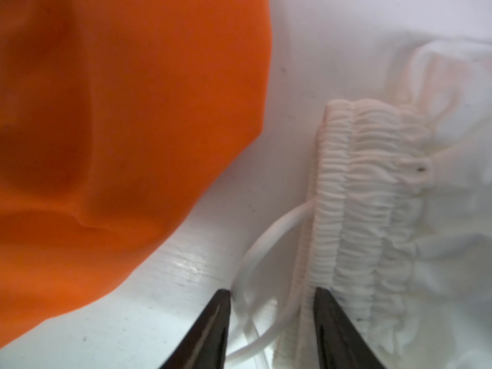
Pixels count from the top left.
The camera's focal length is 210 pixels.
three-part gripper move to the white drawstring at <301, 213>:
1.5 cm to the right, 3.1 cm up, 2.2 cm forward
